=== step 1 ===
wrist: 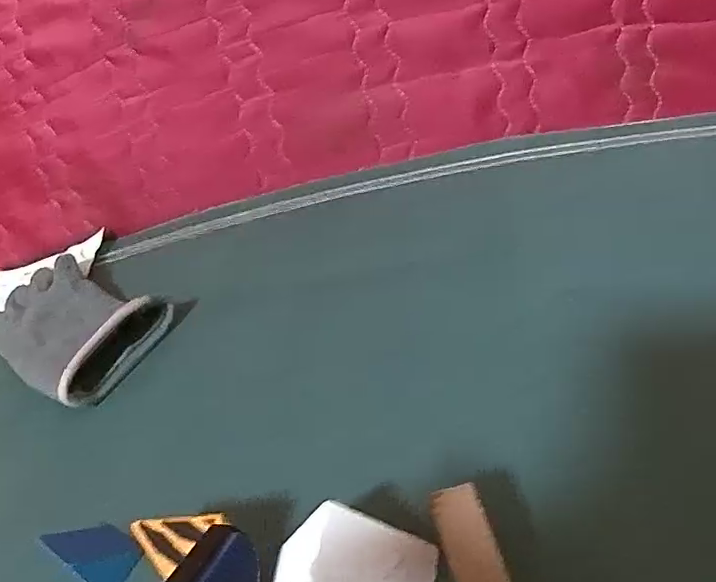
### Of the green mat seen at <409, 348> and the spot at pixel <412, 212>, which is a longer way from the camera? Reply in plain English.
Looking at the green mat seen at <409, 348> and the spot at pixel <412, 212>, the one further back is the spot at pixel <412, 212>.

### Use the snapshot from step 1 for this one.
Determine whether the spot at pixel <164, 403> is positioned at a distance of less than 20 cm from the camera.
no

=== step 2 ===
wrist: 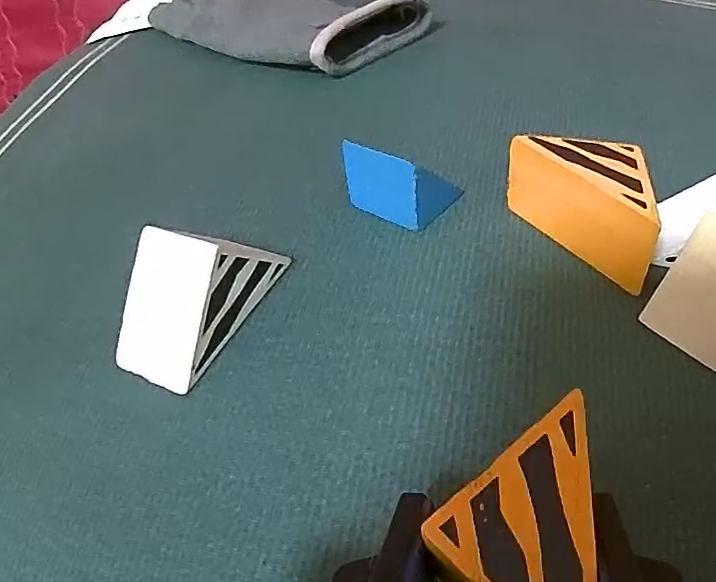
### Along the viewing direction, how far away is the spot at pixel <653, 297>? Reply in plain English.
The camera depth at the spot at pixel <653, 297> is 15.7 cm.

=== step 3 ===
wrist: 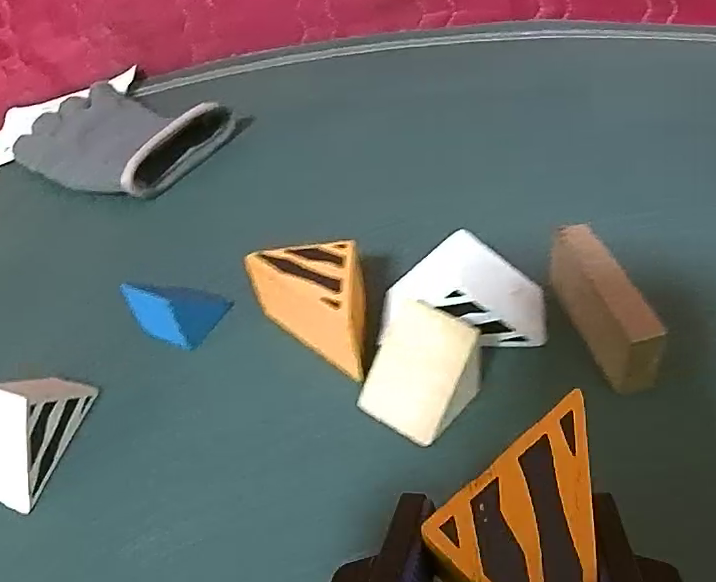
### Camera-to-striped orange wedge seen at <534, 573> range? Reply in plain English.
From the viewpoint of this photo, the striped orange wedge seen at <534, 573> is 8.6 cm away.

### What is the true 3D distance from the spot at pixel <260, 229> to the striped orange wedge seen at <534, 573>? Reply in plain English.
Measured point to point, the spot at pixel <260, 229> and the striped orange wedge seen at <534, 573> are 22.5 cm apart.

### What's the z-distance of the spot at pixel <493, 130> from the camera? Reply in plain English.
The spot at pixel <493, 130> is at a depth of 32.5 cm.

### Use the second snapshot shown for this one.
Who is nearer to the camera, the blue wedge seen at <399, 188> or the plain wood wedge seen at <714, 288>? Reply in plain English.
Comparing the blue wedge seen at <399, 188> and the plain wood wedge seen at <714, 288>, the smaller distance from the camera belongs to the plain wood wedge.

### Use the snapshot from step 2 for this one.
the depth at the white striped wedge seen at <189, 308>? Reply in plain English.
Relative to the camera, the white striped wedge seen at <189, 308> sits at a depth of 16.0 cm.

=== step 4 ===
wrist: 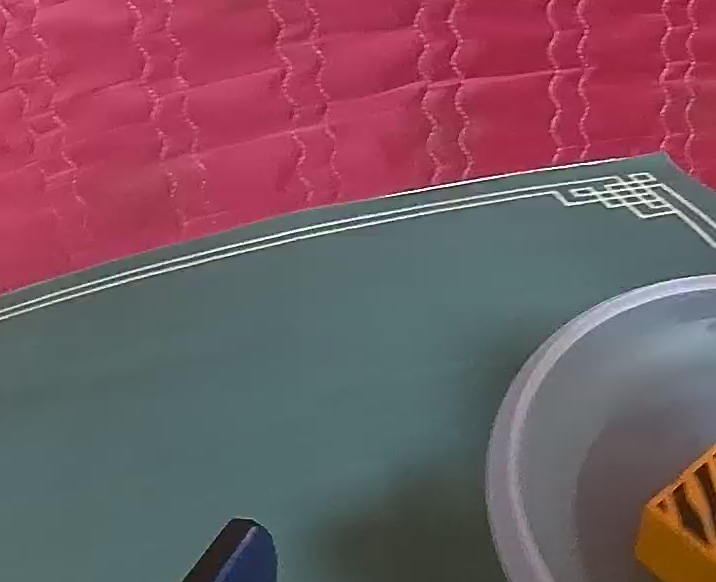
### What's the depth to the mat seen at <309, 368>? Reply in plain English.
The mat seen at <309, 368> has a depth from the camera of 29.9 cm.

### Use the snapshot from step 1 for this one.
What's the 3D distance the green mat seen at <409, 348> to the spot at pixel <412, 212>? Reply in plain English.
The vector from the green mat seen at <409, 348> to the spot at pixel <412, 212> has a length of 13.5 cm.

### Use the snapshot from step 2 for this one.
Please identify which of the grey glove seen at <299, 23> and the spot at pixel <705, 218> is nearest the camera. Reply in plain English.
The nearer to the camera, of the grey glove seen at <299, 23> and the spot at pixel <705, 218>, is the spot at pixel <705, 218>.

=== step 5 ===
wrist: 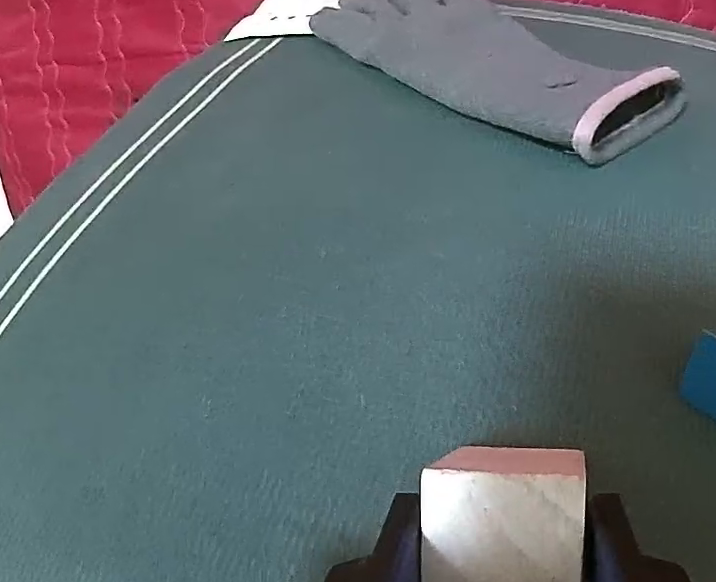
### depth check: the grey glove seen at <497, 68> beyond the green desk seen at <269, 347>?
yes

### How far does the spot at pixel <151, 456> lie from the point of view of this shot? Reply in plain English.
Measured from the camera, the spot at pixel <151, 456> is 15.3 cm away.

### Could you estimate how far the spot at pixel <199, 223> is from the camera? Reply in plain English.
The camera depth at the spot at pixel <199, 223> is 22.4 cm.

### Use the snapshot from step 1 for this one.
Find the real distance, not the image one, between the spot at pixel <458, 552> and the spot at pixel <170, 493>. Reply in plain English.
The segment joining the spot at pixel <458, 552> and the spot at pixel <170, 493> has a length of 14.3 cm.

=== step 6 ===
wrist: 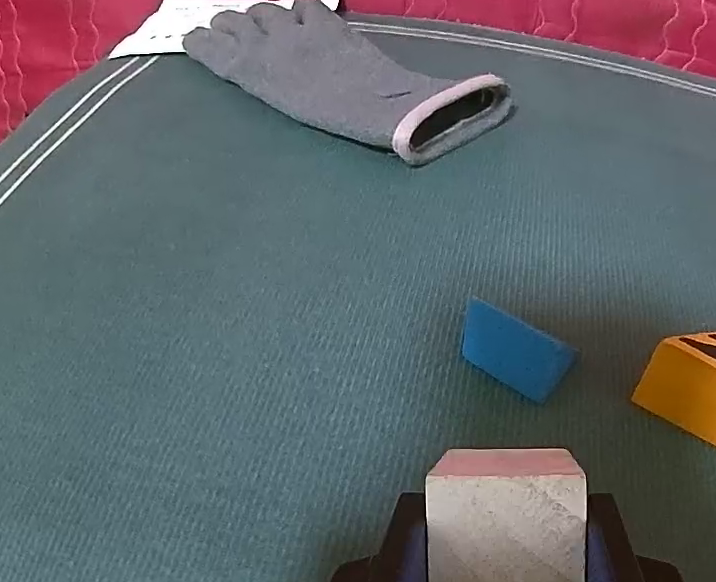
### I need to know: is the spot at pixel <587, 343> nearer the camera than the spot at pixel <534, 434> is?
no

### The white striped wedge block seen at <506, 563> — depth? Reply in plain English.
The camera depth at the white striped wedge block seen at <506, 563> is 10.1 cm.

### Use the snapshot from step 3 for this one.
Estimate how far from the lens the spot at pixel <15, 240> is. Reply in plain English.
The z-distance from the camera to the spot at pixel <15, 240> is 33.6 cm.

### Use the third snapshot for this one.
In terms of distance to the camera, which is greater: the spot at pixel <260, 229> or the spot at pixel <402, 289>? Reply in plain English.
Out of the spot at pixel <260, 229> and the spot at pixel <402, 289>, the one further from the camera is the spot at pixel <260, 229>.

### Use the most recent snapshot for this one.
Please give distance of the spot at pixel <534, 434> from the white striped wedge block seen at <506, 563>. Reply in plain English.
The direct distance between the spot at pixel <534, 434> and the white striped wedge block seen at <506, 563> works out to 7.0 cm.

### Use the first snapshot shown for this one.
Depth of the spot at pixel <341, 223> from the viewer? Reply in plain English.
Seen from the camera, the spot at pixel <341, 223> lies at a depth of 40.3 cm.

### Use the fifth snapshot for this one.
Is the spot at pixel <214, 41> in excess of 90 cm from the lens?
no

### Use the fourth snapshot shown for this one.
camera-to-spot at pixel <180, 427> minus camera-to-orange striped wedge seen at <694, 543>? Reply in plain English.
The range offset of the spot at pixel <180, 427> beyond the orange striped wedge seen at <694, 543> is 13.5 cm.

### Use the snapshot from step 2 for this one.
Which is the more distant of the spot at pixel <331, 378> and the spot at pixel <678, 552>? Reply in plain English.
Between the spot at pixel <331, 378> and the spot at pixel <678, 552>, the greater distance from the camera belongs to the spot at pixel <331, 378>.

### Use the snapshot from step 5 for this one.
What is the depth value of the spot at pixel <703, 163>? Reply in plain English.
Along the camera's viewing axis, the spot at pixel <703, 163> is 22.7 cm out.

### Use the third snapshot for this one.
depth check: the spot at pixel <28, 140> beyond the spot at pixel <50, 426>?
yes

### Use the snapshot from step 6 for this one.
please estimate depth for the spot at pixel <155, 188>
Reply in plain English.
Measured from the camera, the spot at pixel <155, 188> is 25.9 cm away.

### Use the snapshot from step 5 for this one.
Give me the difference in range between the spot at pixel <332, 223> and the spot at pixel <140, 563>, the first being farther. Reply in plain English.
The distance from the camera to the spot at pixel <332, 223> minus the distance to the spot at pixel <140, 563> comes out to 8.4 cm.

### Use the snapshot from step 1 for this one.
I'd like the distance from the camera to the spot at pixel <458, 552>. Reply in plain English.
The range from the camera to the spot at pixel <458, 552> is 15.4 cm.

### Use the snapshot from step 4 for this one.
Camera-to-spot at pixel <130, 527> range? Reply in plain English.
The spot at pixel <130, 527> lies at roughly 23.3 cm from the camera.

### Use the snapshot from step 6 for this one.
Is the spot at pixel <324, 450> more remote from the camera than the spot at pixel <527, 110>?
no

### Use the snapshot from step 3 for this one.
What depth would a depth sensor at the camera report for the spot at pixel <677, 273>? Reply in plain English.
Measured from the camera, the spot at pixel <677, 273> is 21.7 cm away.

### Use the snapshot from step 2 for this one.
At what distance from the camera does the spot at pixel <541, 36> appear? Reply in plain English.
The spot at pixel <541, 36> lies at roughly 32.1 cm from the camera.

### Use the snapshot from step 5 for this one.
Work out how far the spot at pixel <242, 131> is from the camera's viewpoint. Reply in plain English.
The distance between the lens and the spot at pixel <242, 131> is 27.2 cm.

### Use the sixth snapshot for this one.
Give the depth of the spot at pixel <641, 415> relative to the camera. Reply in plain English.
The image puts the spot at pixel <641, 415> at a depth of 17.0 cm.

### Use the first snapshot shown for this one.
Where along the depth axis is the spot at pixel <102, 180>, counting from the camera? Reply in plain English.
Seen from the camera, the spot at pixel <102, 180> lies at a depth of 49.5 cm.

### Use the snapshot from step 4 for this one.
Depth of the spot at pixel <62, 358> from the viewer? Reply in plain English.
The z-distance from the camera to the spot at pixel <62, 358> is 35.1 cm.

